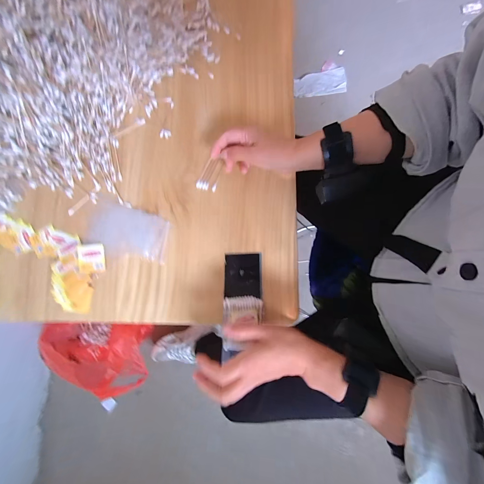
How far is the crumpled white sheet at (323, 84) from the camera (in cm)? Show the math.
Edges: (293, 87), (346, 78)
True size ≈ 22.8 cm
Apparent size = √((346 − 293)² + (87 − 78)²) = 54 px
Focal length ≈ 230 px
Depth = focal length × true size / apparent size = 230 × 22.8 / 54 = 97.1 cm
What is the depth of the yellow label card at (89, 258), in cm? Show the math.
Edges: (93, 243), (93, 273)
True size ≈ 4.7 cm
Apparent size = 273 − 243 = 30 px
Depth = focal length × true size / apparent size = 230 × 4.7 / 30 = 36.0 cm
